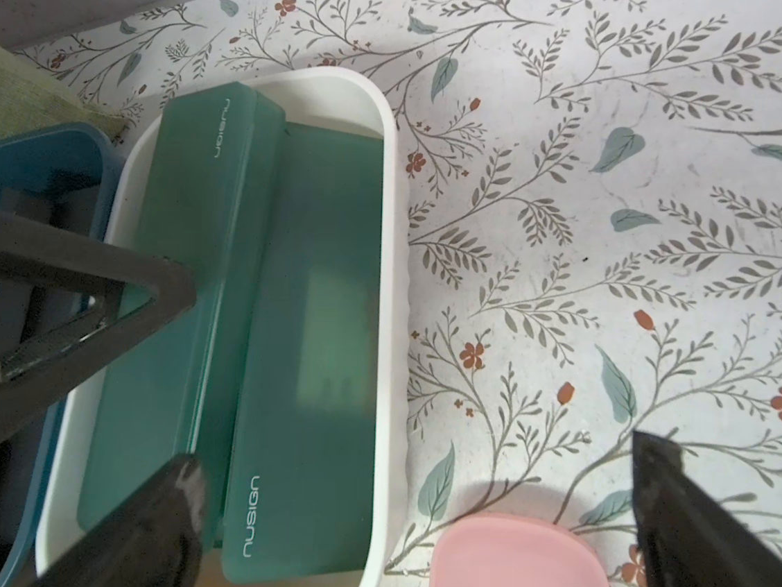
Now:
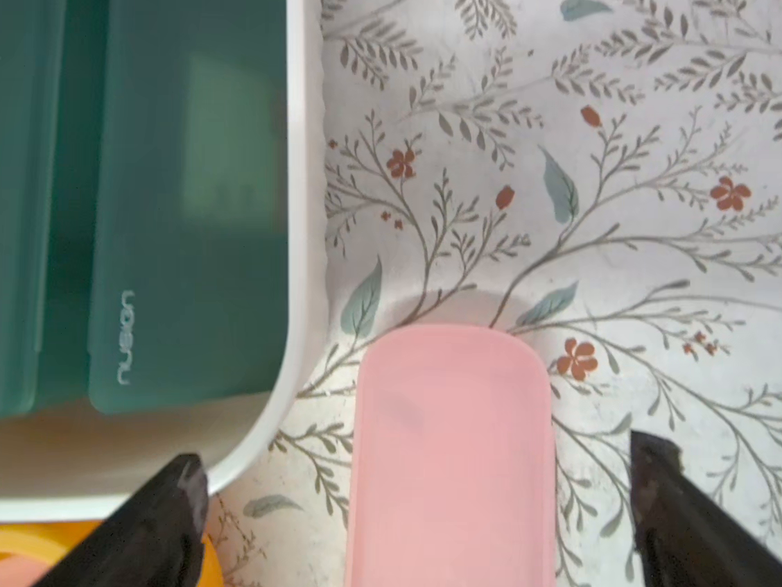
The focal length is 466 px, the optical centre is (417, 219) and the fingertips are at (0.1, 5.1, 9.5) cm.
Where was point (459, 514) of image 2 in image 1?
out of view
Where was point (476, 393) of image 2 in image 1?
out of view
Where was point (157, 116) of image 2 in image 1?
[284, 322]
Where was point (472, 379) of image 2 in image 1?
[535, 578]
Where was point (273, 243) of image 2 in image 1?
[364, 428]
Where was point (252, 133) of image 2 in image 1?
[351, 334]
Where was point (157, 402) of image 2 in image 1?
[272, 575]
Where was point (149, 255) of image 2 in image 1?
[272, 441]
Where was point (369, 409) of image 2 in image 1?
out of view
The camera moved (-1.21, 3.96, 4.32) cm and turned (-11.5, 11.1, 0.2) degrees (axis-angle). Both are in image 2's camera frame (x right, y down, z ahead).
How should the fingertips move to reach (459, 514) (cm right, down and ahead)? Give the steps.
Match in image 1: out of view, so can't triangulate
Estimated depth ≈ 18.3 cm
Right of the camera ≈ 1.6 cm
Down from the camera ≈ 10.8 cm
From the fingertips = (right, down, depth) - fingertips = (1.6, 10.8, 18.3) - (0.1, 5.1, 9.5) = (1.5, 5.7, 8.8) cm
Would the fingertips close on that exact spot? no
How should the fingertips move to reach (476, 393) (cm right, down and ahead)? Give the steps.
Match in image 1: out of view, so can't triangulate
Estimated depth ≈ 17.9 cm
Right of the camera ≈ 2.3 cm
Down from the camera ≈ 6.3 cm
From the fingertips = (right, down, depth) - fingertips = (2.3, 6.3, 17.9) - (0.1, 5.1, 9.5) = (2.2, 1.2, 8.4) cm
Would the fingertips close on that exact spot? no
